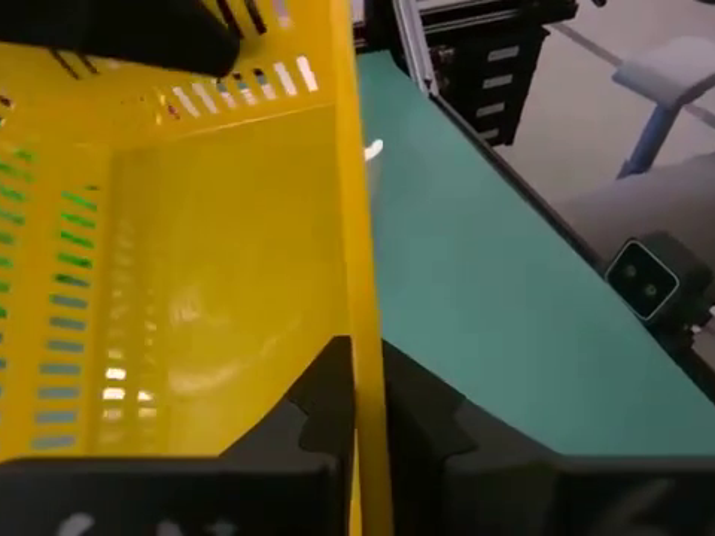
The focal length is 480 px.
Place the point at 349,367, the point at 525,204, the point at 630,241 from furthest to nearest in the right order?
the point at 525,204, the point at 630,241, the point at 349,367

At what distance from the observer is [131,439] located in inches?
5.89

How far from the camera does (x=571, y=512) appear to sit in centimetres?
3.7

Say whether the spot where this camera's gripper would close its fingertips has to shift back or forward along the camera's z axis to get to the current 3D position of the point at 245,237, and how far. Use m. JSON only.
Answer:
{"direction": "forward", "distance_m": 0.057}

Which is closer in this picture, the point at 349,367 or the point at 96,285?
the point at 349,367

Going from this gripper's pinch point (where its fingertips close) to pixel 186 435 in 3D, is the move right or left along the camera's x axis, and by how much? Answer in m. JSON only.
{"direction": "left", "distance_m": 0.055}

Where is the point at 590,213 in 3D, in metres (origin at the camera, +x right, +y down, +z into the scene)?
(0.249, -0.058, 0.541)

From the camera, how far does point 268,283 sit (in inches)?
6.33

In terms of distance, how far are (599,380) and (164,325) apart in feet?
0.921

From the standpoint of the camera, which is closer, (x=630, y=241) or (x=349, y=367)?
(x=349, y=367)

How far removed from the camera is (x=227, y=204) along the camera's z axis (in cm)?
17.1

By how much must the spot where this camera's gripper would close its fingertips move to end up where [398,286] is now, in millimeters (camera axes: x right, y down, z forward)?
(30, -6, 261)

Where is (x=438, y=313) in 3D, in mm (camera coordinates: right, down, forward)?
(58, 33, 356)

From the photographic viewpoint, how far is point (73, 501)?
0.111 feet

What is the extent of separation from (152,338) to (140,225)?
43 mm

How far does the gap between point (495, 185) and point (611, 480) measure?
0.435 metres

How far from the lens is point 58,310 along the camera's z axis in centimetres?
14.6

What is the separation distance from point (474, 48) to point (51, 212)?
2.048 feet

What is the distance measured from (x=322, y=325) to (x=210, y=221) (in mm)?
56

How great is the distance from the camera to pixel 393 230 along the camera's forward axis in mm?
411

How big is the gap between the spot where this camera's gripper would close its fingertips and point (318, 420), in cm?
4.4

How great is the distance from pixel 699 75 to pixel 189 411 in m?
0.750

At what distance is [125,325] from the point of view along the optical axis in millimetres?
161

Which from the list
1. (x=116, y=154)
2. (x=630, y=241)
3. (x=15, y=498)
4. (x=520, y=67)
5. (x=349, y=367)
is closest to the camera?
(x=15, y=498)

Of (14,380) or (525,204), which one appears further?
(525,204)

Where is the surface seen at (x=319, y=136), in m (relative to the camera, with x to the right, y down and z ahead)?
(-0.014, -0.048, 0.174)

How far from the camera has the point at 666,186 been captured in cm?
57.1
